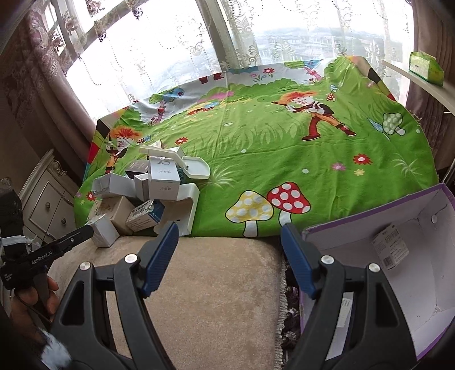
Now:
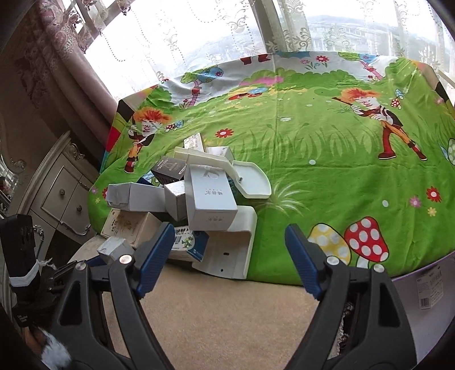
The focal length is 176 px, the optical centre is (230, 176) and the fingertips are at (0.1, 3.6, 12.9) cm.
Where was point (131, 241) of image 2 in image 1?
[110, 216]
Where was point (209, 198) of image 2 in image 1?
[161, 174]
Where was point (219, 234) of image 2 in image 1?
[173, 207]
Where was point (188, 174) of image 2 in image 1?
[149, 163]
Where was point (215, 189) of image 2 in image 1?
[166, 170]
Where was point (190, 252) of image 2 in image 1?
[150, 214]
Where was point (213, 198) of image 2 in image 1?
[164, 174]
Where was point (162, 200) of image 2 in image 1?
[133, 188]
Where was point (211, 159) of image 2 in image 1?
[164, 152]
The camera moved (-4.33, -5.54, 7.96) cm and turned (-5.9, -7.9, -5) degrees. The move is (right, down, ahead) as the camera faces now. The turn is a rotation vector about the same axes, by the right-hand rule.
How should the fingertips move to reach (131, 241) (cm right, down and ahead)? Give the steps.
In image 1: (110, 216)
Lens distortion: significant, but it mostly cancels in the depth
Corrected for the turn = (110, 216) rotated by (5.9, 7.9, 5) degrees = (142, 186)
Parallax in y = 186 - 241 = -55 px
Pixels from centre = 186 - 176 = 10 px
Depth = (focal length * move down - pixels from centre * move ahead) / parallax = (176 * (-5.54) - 10 * 7.96) / (-55) = (-975.04 - 79.6) / (-55) = -1054.64 / (-55) = 19.2 cm
Right of the camera: about -13.1 cm
Down from the camera: about 8.5 cm
From the fingertips = (right, down, depth) - fingertips = (-13.1, 8.5, 19.2) - (0.1, 3.6, 12.9) = (-13.2, 4.9, 6.3) cm
Is that point where the fingertips would close? no
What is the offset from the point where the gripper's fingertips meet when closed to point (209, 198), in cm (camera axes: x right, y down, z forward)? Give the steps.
In image 1: (161, 174)
Lens distortion: small
Corrected for the turn = (161, 174) rotated by (5.9, 7.9, 5) degrees = (188, 151)
Parallax in y = 151 - 198 = -47 px
Pixels from centre = 151 - 176 = -25 px
Depth = (focal length * move down - pixels from centre * move ahead) / parallax = (176 * (-5.54) - (-25) * 7.96) / (-47) = (-975.04 - (-199)) / (-47) = -776.04 / (-47) = 16.5 cm
Right of the camera = (x - centre x) * depth / focal length = (209 - 230) * 16.5 / 176 = -2.0 cm
Down from the camera = (y - centre y) * depth / focal length = (198 - 176) * 16.5 / 176 = 2.1 cm
From the fingertips = (right, down, depth) - fingertips = (-2.0, 2.1, 16.5) - (0.1, 3.6, 12.9) = (-2.1, -1.5, 3.6) cm
Is that point where the fingertips would close? no
